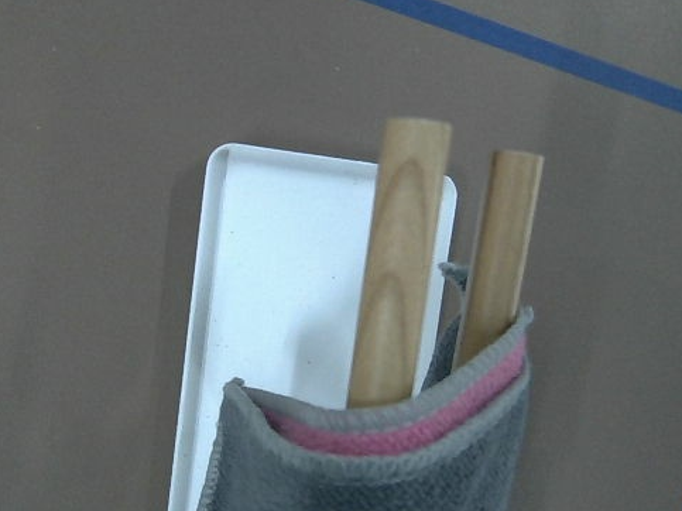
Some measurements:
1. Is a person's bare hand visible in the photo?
No, there is no bare hand in view.
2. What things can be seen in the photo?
There is a white tray, two wooden sticks, a grey and pink piece of fabric, and a blue stripe on a brown surface.
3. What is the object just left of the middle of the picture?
A white tray
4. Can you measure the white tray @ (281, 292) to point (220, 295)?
Approx. 2.6cm
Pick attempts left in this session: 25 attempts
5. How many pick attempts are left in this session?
25 attempts
